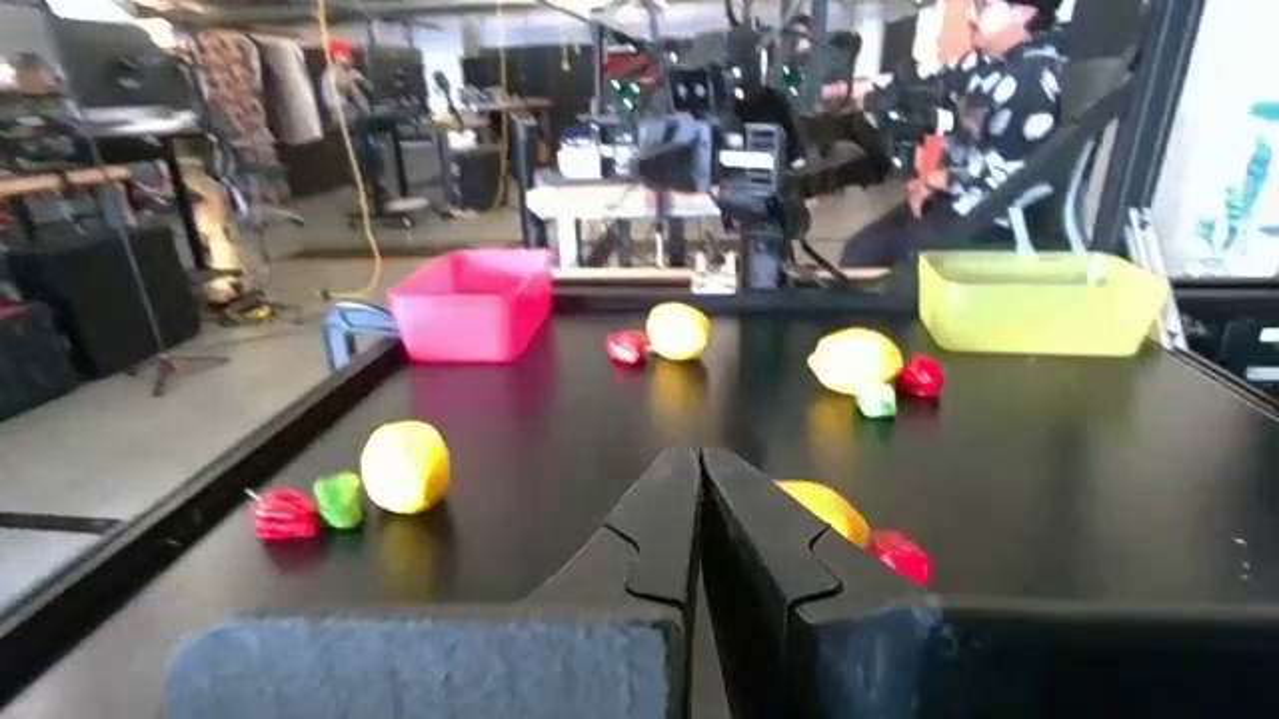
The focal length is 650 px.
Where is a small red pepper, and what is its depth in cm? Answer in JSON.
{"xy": [922, 378], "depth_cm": 51.2}
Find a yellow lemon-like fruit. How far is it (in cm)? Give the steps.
Position in the image: (406, 450)
Edge pixels: (404, 422), (404, 514)
Size in the image = 514 - 422 = 92 px
Real size ≈ 5.5 cm
Depth = focal length × real size / size in the image = 650 × 5.5 / 92 = 38.9 cm
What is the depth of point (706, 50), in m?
0.571
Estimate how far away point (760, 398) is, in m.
0.526
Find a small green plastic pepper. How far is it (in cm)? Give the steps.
Position in the image: (340, 500)
Edge pixels: (336, 474), (340, 528)
Size in the image = √((340 - 336)² + (528 - 474)²) = 54 px
Real size ≈ 3.3 cm
Depth = focal length × real size / size in the image = 650 × 3.3 / 54 = 39.7 cm
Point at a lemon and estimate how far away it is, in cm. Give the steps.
Position in the image: (676, 328)
Edge pixels: (646, 331), (708, 331)
Size in the image = 708 - 646 = 62 px
Real size ≈ 5.7 cm
Depth = focal length × real size / size in the image = 650 × 5.7 / 62 = 59.8 cm
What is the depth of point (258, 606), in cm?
33.0
